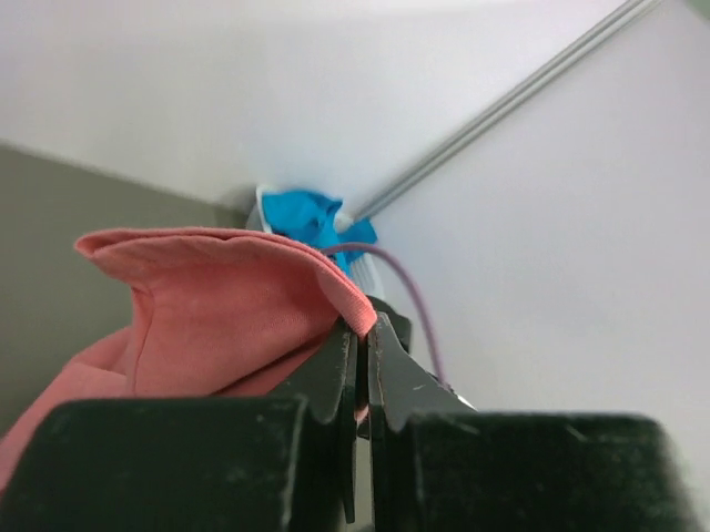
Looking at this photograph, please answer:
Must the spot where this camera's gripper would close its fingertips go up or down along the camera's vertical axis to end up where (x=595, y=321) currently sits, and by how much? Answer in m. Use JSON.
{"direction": "down", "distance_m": 0.084}

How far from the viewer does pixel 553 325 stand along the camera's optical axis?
0.851 metres

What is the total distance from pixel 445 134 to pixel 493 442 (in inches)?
41.37

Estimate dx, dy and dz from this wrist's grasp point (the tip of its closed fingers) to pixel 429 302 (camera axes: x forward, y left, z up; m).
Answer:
(0.887, -0.164, -0.065)

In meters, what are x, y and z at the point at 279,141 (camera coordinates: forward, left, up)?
(0.855, 0.162, 0.248)

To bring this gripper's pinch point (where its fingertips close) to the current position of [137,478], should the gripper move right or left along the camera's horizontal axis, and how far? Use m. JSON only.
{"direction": "left", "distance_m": 0.017}

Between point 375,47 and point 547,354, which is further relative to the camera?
point 547,354

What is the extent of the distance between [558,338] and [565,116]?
45.7 cm

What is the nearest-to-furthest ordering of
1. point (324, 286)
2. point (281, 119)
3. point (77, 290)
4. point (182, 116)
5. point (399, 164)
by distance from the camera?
1. point (324, 286)
2. point (77, 290)
3. point (182, 116)
4. point (281, 119)
5. point (399, 164)

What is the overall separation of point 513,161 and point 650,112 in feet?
0.860

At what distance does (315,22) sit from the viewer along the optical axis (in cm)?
65.8

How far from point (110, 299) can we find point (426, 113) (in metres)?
0.699

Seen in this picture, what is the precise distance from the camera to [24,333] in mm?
552

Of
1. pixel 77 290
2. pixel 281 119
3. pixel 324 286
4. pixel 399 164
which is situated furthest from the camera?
pixel 399 164

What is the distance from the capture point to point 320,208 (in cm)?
96.8

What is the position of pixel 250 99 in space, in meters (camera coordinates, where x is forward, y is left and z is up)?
(0.743, 0.190, 0.289)

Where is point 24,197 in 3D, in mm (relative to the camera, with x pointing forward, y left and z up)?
(643, 504, 104)

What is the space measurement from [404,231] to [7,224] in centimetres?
79.7

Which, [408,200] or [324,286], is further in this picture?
[408,200]

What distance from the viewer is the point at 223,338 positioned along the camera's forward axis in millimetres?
150

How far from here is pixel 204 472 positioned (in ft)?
0.101

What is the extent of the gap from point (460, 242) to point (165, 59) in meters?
0.689

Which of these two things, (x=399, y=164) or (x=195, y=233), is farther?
(x=399, y=164)

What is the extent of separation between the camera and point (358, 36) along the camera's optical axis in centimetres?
70.4

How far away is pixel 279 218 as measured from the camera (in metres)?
0.901

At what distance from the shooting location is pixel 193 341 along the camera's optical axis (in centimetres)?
15.4

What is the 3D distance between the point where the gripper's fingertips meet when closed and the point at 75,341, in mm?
598
